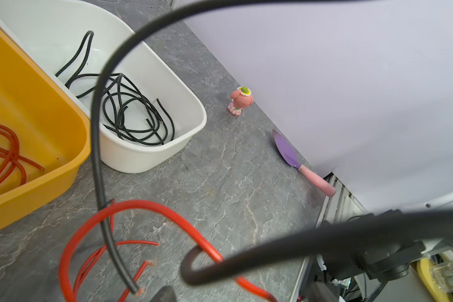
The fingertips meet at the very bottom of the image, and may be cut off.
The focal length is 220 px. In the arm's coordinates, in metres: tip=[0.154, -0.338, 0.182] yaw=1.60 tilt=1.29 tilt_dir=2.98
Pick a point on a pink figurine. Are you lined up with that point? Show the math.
Pink figurine: at (242, 98)
Where the gripper would land if lowered vertically: (237, 300)
Gap right in the image ≈ 0.083 m
Gap up in the image ≈ 0.421 m
Image right, in the arm's axes = (cos(yaw), sin(yaw)) = (cos(1.60), sin(1.60)) = (-0.029, 1.000)
Image up, in the arm's axes = (-sin(yaw), cos(yaw)) = (-1.000, -0.029)
Move = gap right * image right + gap up * image up = 0.083 * (-0.029, 1.000) + 0.421 * (-1.000, -0.029) = (-0.423, 0.071) m
Target = tip + move = (0.154, -0.338) + (-0.423, 0.071) = (-0.269, -0.267) m
Length of the move = sqrt((-0.423)^2 + 0.071^2) = 0.429 m
Lined up (within 0.02 m)? 0.429 >= 0.02, so no
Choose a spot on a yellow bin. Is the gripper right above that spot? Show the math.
Yellow bin: at (18, 85)
Where the gripper would land if lowered vertically: (237, 300)
Gap right in the image ≈ -0.193 m
Gap up in the image ≈ 0.197 m
Image right, in the arm's axes = (cos(yaw), sin(yaw)) = (cos(1.60), sin(1.60)) = (-0.029, 1.000)
Image up, in the arm's axes = (-sin(yaw), cos(yaw)) = (-1.000, -0.029)
Move = gap right * image right + gap up * image up = -0.193 * (-0.029, 1.000) + 0.197 * (-1.000, -0.029) = (-0.191, -0.199) m
Target = tip + move = (0.154, -0.338) + (-0.191, -0.199) = (-0.037, -0.537) m
Length of the move = sqrt((-0.191)^2 + (-0.199)^2) = 0.276 m
Lined up (within 0.02 m)? 0.276 >= 0.02, so no
